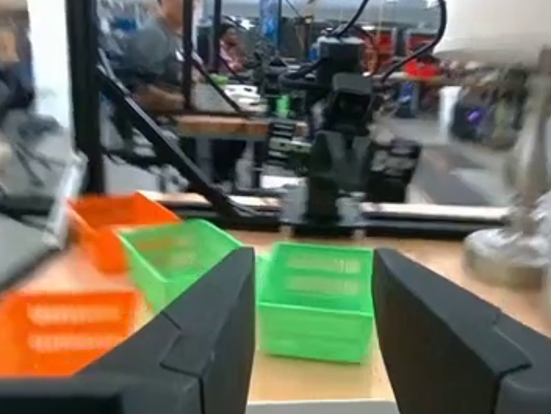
**Measure the spot at <284, 377> to the spot at <262, 229>, straight line.
1: 15 inches
2: 73 inches
3: 25 inches
4: 43 inches**
1

**Measure the spot at <348, 163> to the spot at <97, 55>, straight line.
1: 25 inches
2: 16 inches**
2

**Measure the spot at <481, 239> to the spot at <460, 104>, straight line.
1: 331 inches
2: 197 inches**
2

**Which sits in front relative to the camera, the spot at <97, 55> or the spot at <284, 377>?
1: the spot at <97, 55>
2: the spot at <284, 377>**
2

**What's the range from the camera to the spot at <348, 163>?
1: 25 inches
2: 41 inches**
1

**what is distance of the spot at <481, 239> to the camera
1: 27 inches
2: 42 inches**
1

